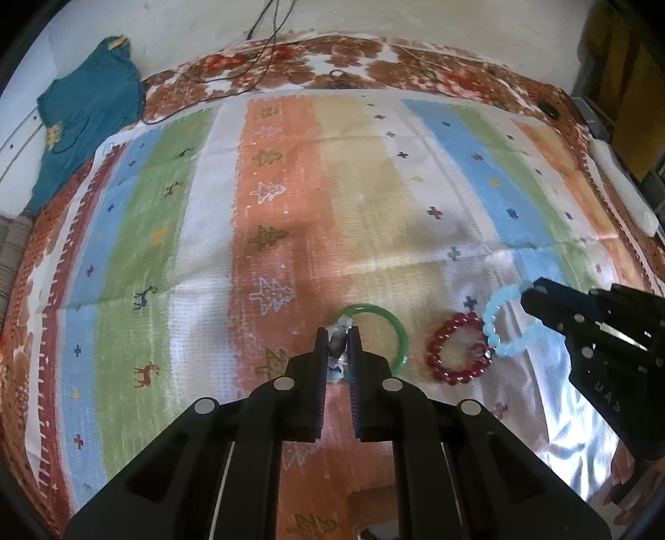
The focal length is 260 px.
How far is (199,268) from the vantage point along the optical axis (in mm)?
235

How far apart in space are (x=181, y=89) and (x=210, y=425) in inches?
29.31

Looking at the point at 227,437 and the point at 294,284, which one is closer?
the point at 227,437

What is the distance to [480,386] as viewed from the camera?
7.72 inches

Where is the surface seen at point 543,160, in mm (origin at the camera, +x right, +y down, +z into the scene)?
(476, -263, 402)

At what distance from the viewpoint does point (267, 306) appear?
0.742 feet

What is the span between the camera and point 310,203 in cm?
28.3

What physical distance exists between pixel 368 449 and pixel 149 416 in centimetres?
20.2

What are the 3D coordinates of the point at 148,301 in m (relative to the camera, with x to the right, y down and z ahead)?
(-0.197, 0.029, 0.213)

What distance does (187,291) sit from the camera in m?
0.223

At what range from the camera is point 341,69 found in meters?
0.482

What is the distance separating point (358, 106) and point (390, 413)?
1.617 ft

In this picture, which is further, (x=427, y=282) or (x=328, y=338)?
(x=427, y=282)

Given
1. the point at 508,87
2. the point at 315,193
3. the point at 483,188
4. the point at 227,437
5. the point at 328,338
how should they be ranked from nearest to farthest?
the point at 227,437, the point at 328,338, the point at 315,193, the point at 483,188, the point at 508,87

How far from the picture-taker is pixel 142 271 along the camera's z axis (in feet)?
0.751

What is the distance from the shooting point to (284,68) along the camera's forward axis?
47.4cm

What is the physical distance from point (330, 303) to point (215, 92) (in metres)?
0.570
